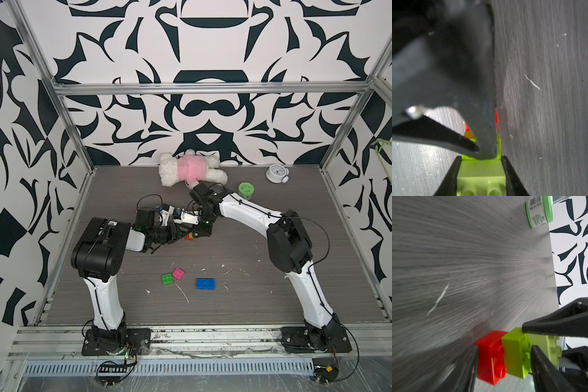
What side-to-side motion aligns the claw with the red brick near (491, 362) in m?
0.007 m left
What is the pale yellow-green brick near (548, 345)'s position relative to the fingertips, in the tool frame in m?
0.040 m right, 0.009 m up, 0.000 m forward
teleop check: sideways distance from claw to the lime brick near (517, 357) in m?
0.013 m right
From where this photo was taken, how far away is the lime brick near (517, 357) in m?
0.089 m
